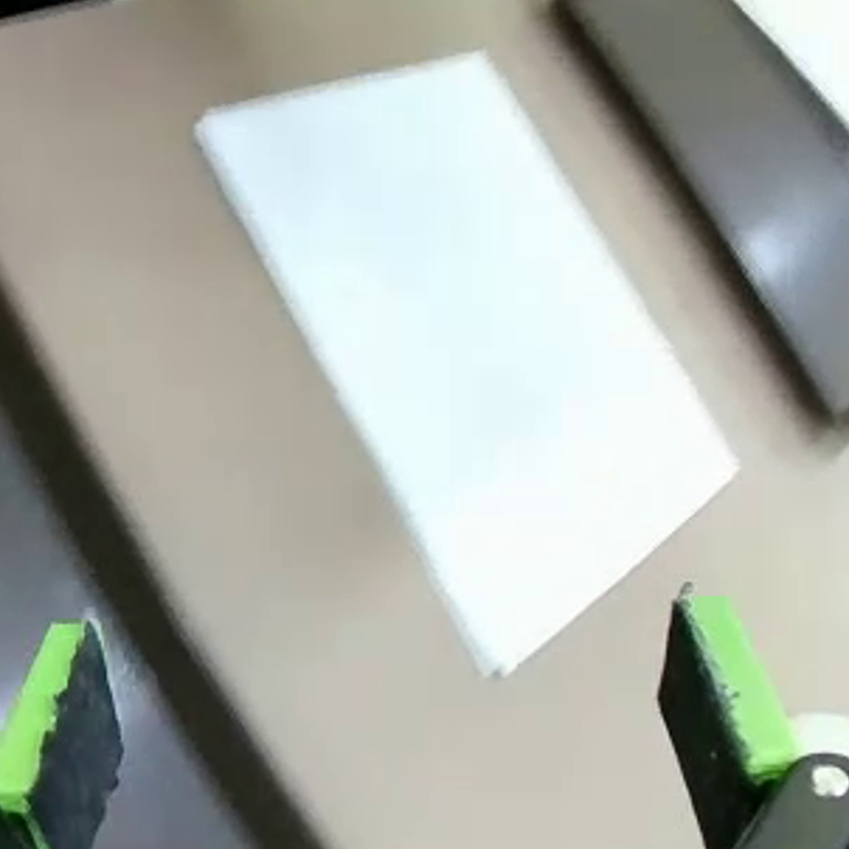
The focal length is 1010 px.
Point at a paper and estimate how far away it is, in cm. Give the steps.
Pixel: (541, 437)
Edge pixels: (348, 81), (616, 579)
Span in pixels = sqrt((616 - 348)^2 + (579 - 81)^2) = 566 px
Physical span: about 30.1 cm
Depth = focal length * physical span / span in pixels = 1010 * 30.1 / 566 = 53.7 cm
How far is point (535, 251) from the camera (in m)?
0.561
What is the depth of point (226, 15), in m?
0.529
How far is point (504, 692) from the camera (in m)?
0.434
